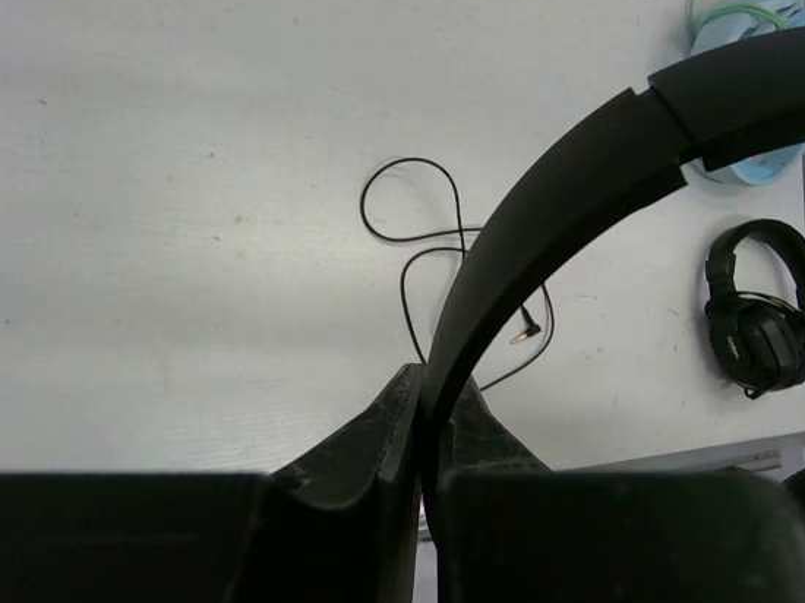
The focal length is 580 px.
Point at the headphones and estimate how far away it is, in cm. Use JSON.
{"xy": [766, 340], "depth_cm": 54.9}
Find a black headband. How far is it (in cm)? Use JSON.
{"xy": [747, 98], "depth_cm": 6.9}
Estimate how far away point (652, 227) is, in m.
0.569
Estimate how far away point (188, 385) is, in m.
0.371
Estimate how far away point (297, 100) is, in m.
0.409
